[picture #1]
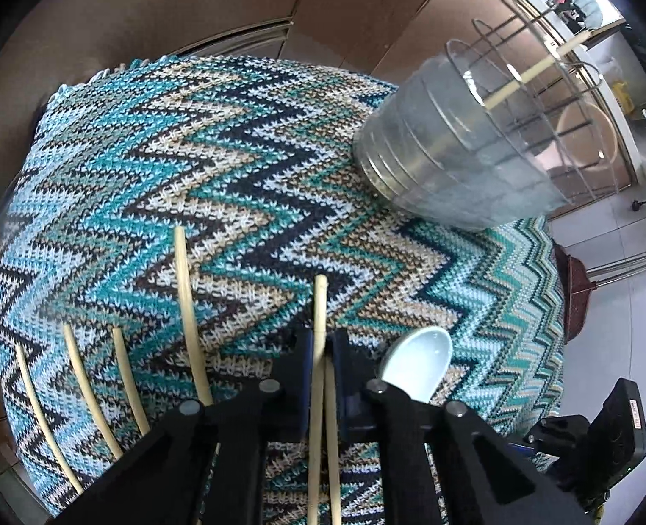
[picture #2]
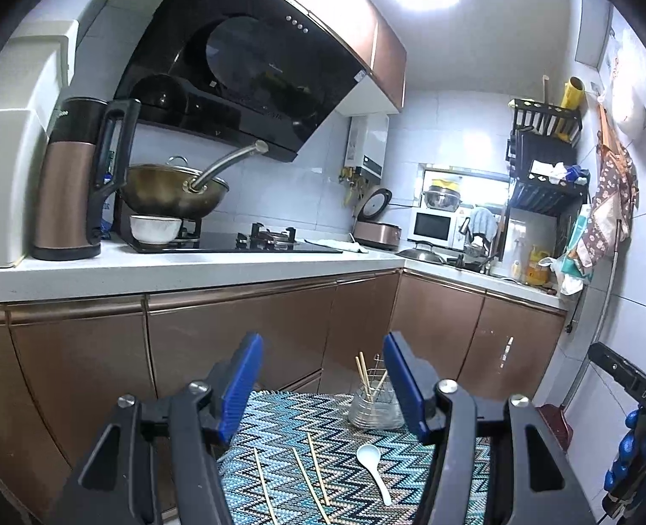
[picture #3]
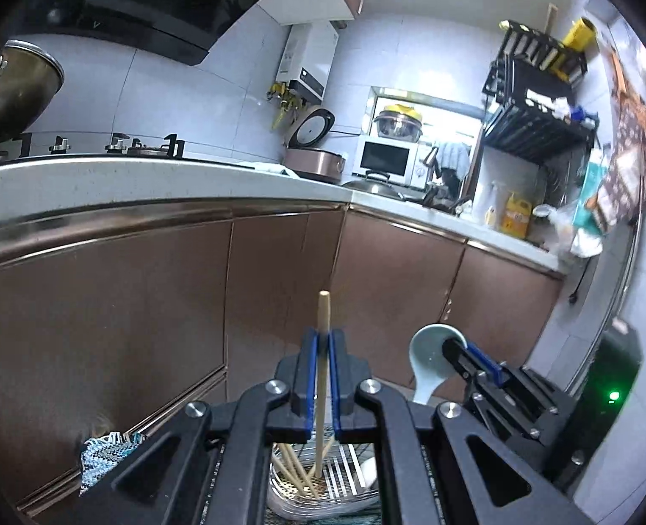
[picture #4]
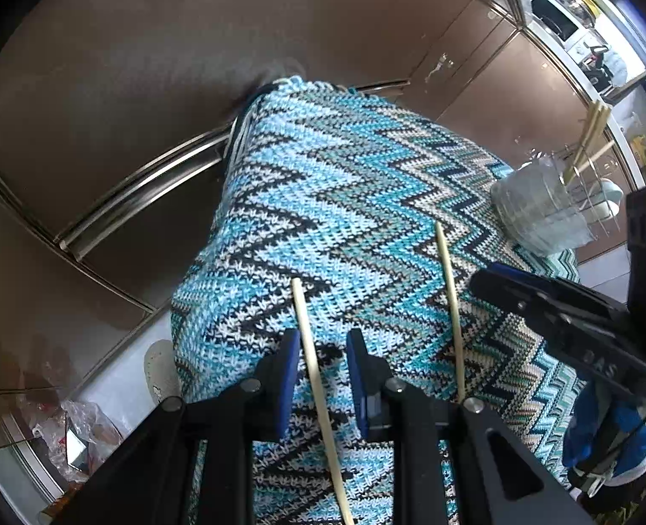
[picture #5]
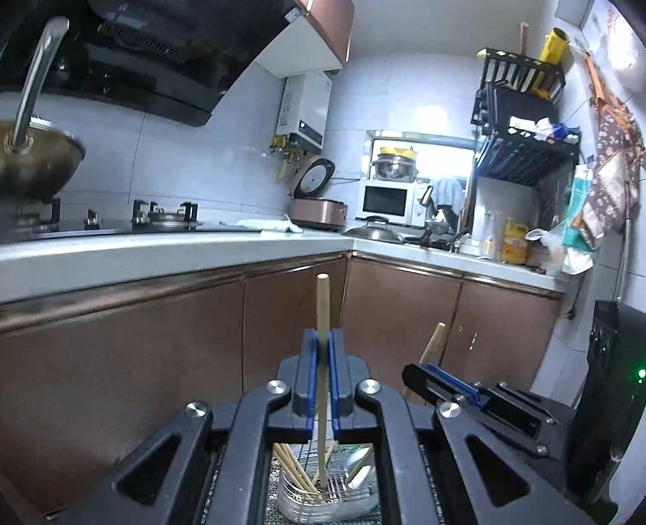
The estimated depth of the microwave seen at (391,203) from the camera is 144 centimetres.
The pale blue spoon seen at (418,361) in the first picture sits 13 centimetres from the camera.
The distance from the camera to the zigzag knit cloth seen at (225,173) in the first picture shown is 13 centimetres.
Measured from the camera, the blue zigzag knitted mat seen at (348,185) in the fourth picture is 18 centimetres away.
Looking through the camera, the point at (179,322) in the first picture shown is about 10 centimetres away.
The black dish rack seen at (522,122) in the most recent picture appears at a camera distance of 71 centimetres.
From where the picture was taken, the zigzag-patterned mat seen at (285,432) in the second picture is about 47 centimetres away.
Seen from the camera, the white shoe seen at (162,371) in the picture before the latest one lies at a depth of 42 centimetres.
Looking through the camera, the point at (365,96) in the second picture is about 120 centimetres away.
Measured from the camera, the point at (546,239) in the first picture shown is 27 centimetres away.
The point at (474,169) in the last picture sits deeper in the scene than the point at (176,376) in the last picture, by 84 centimetres.
